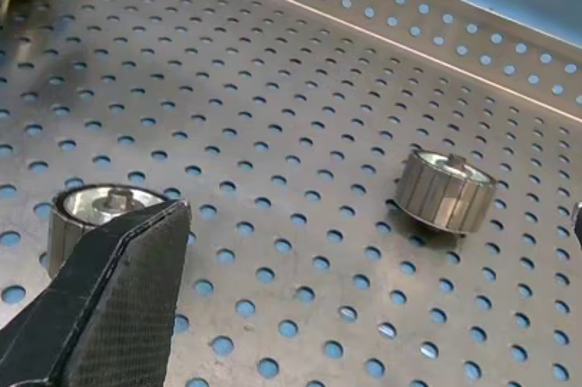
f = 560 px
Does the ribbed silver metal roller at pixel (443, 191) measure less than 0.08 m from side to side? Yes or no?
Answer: yes
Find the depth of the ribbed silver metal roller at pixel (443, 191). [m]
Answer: 0.209 m
